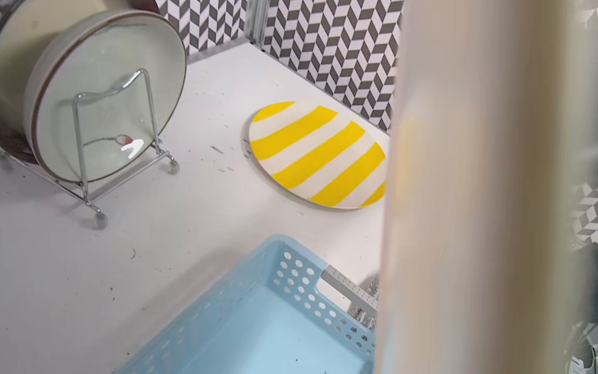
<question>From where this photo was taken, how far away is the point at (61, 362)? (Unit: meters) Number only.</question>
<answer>0.339</answer>
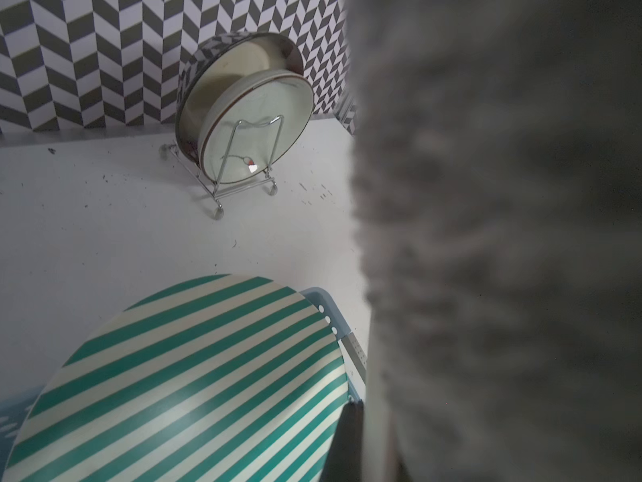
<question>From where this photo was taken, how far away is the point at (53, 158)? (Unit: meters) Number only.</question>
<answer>0.379</answer>
